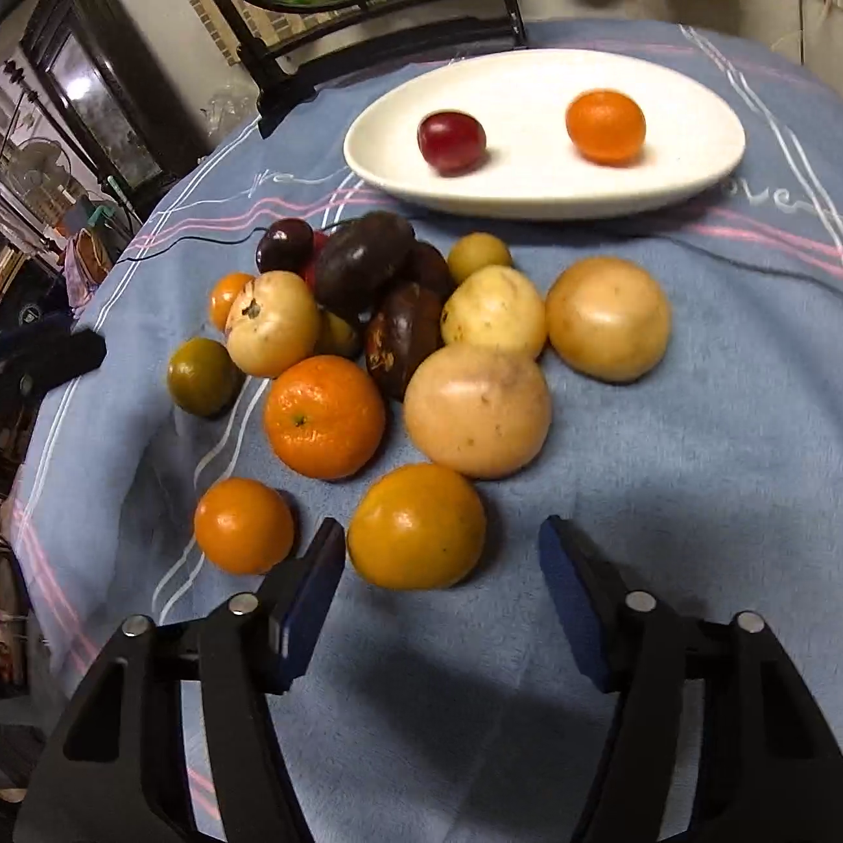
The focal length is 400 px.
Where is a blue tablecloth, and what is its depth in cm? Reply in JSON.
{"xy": [741, 454], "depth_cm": 10.6}
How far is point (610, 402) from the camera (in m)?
0.13
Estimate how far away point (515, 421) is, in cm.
10.8
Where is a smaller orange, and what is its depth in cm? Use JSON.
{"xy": [243, 526], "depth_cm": 12.1}
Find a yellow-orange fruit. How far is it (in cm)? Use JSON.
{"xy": [417, 526], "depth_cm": 10.1}
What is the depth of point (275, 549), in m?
0.13
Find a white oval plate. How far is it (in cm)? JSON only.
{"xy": [384, 163], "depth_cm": 20.9}
